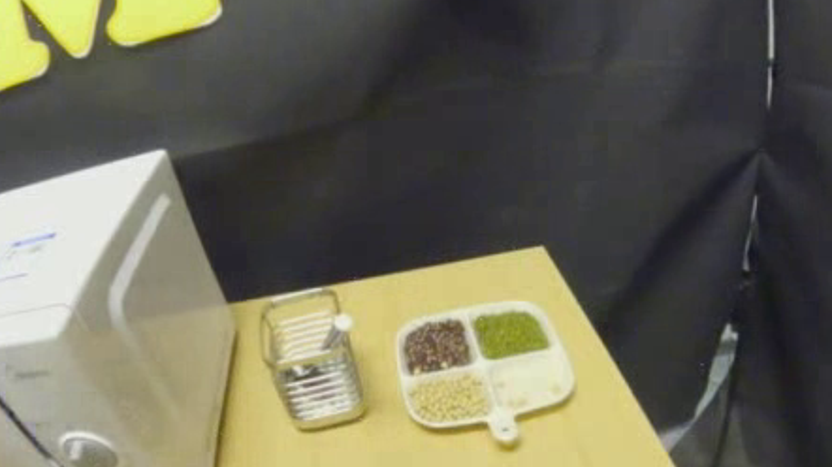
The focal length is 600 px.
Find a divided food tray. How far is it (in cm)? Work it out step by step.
Pixel: (484, 371)
Opposite edges: (402, 390), (569, 362)
Span in the image = sqrt((569 - 402)^2 + (390 - 362)^2) = 169 px
Physical span ≈ 16.5 cm
Distance from the camera = focal length * physical span / span in the image = 600 * 16.5 / 169 = 58.6 cm
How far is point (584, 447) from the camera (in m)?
0.478
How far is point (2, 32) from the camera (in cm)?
61.8
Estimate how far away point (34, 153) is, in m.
0.717
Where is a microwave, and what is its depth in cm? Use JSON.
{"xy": [16, 334], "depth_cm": 31.9}
